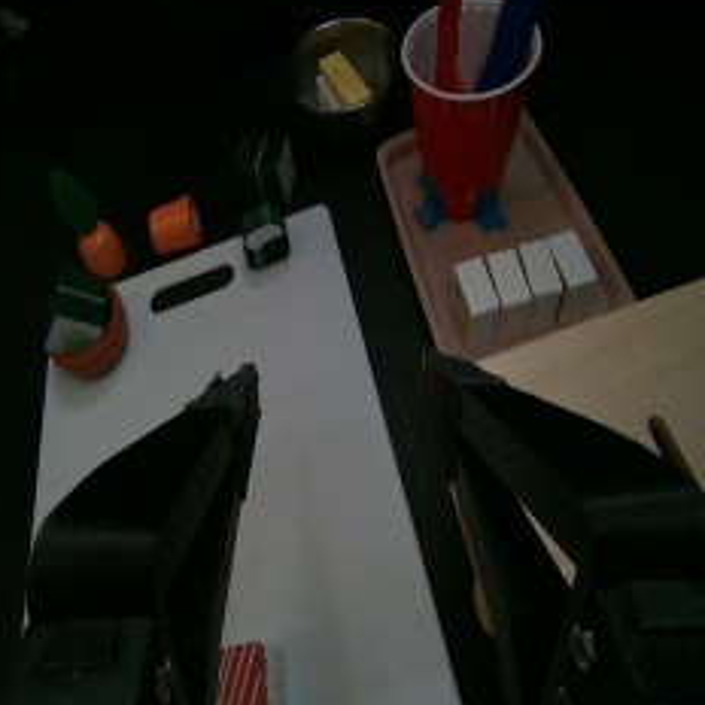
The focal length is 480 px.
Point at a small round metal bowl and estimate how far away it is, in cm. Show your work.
Position in the image: (375, 53)
Edge pixels: (316, 128), (363, 19)
Size in the image = √((363 − 316)² + (128 − 19)²) = 119 px
True size ≈ 11.8 cm
Depth = focal length × true size / size in the image = 480 × 11.8 / 119 = 47.6 cm
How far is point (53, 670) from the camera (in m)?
0.07
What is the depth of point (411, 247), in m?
0.41
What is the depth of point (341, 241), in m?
0.44
